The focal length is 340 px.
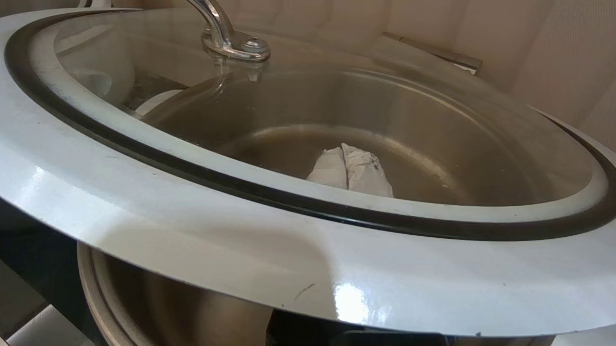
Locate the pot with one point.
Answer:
(188, 315)

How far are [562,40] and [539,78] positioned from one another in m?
0.041

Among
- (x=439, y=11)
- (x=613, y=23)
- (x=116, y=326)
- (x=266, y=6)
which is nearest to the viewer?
(x=116, y=326)

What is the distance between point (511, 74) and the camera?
14.14 inches

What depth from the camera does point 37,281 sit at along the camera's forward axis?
293 millimetres

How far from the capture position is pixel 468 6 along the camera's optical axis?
348mm

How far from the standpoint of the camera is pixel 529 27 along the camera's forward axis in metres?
0.327

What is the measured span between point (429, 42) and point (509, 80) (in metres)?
0.097

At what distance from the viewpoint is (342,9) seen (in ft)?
1.399

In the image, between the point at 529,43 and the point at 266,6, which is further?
the point at 266,6

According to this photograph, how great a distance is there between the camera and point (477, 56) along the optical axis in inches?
14.55

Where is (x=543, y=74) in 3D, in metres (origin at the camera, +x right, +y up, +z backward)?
(0.242, 0.101, -0.341)

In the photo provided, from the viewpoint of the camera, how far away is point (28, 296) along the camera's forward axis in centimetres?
28.9

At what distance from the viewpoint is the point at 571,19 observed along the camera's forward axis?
12.00 inches

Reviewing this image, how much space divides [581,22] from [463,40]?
4.05 inches

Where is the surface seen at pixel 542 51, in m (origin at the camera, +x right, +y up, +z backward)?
(0.234, 0.121, -0.332)

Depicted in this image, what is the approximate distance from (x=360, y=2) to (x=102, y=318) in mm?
403

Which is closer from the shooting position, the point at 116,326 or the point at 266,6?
the point at 116,326
